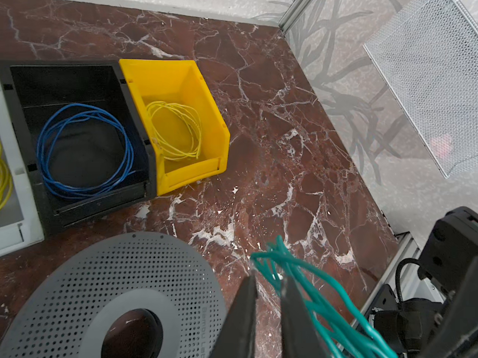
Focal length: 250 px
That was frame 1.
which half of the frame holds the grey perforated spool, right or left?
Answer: left
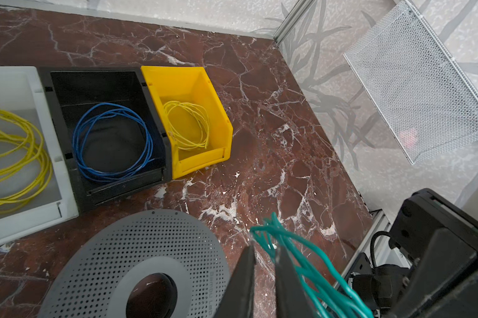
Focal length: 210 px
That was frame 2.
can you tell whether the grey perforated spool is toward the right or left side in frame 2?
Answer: left
